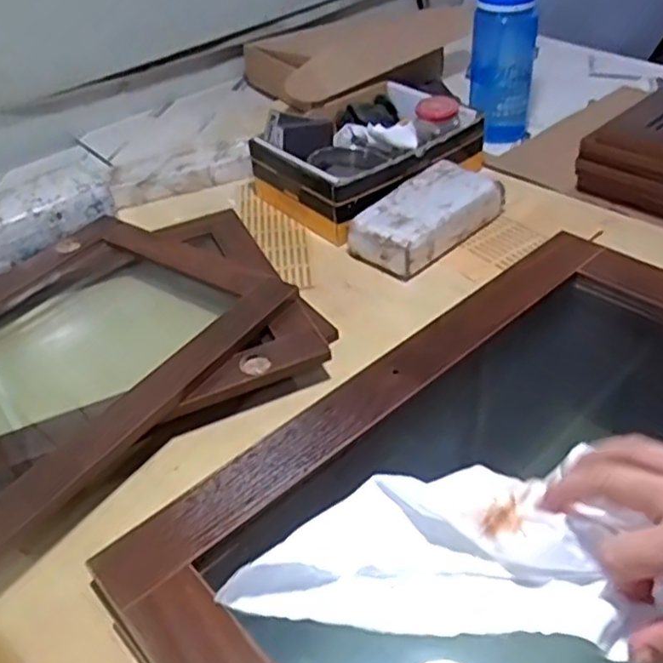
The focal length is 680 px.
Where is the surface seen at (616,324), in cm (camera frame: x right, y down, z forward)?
(23.3, -0.6, 55.6)

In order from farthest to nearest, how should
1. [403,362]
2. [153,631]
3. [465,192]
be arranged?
[465,192], [403,362], [153,631]

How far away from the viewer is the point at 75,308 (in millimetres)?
841

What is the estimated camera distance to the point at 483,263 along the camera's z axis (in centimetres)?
91.8

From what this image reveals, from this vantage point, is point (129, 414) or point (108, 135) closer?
point (129, 414)

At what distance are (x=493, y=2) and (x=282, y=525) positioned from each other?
1.03 meters

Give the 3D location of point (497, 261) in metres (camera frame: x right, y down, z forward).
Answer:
(0.224, -0.094, 0.919)

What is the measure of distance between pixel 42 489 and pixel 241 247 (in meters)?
0.39

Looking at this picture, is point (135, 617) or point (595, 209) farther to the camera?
point (595, 209)

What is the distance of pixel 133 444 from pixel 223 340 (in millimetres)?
155

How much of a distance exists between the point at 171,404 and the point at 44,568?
0.612ft

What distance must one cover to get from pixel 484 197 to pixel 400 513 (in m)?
0.65

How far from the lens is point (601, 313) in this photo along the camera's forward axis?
56.5 centimetres

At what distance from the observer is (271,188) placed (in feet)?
3.47

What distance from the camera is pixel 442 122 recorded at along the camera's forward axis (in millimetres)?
1048

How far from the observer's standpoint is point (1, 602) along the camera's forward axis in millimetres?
583

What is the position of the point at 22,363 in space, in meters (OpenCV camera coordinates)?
(-0.359, 0.037, 0.793)

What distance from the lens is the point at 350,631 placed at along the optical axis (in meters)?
0.35

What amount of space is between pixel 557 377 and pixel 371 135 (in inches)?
23.43

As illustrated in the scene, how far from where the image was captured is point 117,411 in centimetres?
69.4

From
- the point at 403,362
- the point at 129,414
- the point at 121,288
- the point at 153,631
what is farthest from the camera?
the point at 121,288

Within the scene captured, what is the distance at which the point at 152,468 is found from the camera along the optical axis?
0.69 metres

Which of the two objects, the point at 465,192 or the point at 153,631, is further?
the point at 465,192
